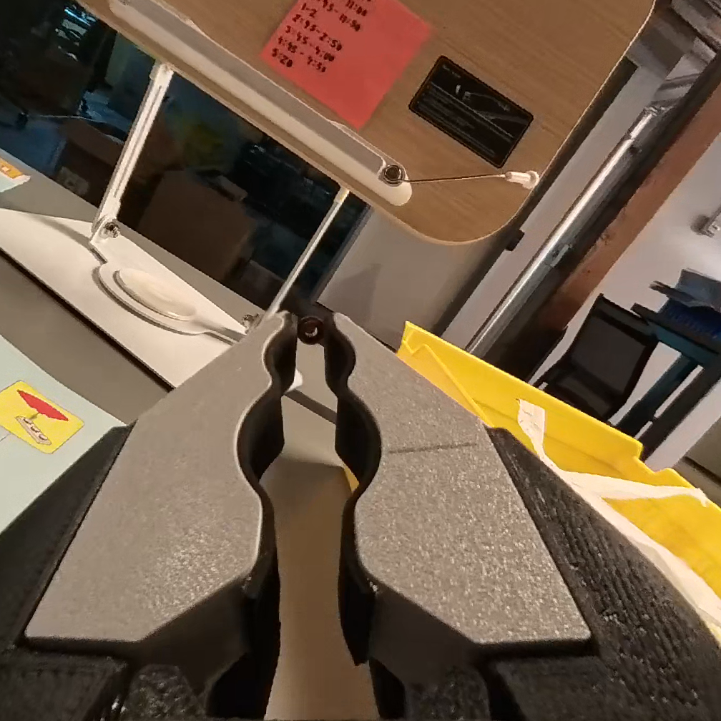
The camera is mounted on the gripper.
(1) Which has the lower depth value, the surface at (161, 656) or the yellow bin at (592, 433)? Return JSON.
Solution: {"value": "surface at (161, 656)"}
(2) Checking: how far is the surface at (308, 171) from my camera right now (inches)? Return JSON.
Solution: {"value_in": 165.7}
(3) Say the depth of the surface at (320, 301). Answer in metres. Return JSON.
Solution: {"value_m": 4.189}
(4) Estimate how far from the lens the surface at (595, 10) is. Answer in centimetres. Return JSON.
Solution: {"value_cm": 37.7}
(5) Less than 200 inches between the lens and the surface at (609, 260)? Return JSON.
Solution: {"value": true}
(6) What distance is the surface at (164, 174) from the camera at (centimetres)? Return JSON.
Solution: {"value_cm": 270.0}
